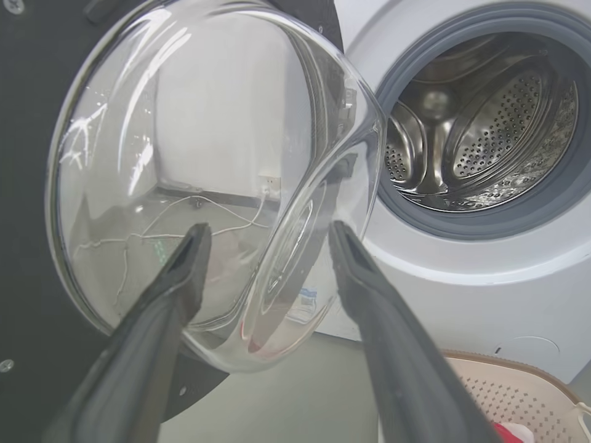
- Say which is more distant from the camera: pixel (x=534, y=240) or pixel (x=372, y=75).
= pixel (x=534, y=240)
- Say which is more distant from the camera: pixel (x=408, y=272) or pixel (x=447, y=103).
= pixel (x=447, y=103)
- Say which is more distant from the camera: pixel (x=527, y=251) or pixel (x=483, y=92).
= pixel (x=483, y=92)
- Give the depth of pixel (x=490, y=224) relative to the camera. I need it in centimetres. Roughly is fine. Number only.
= 51
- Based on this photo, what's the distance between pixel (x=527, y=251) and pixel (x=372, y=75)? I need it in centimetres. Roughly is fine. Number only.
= 39
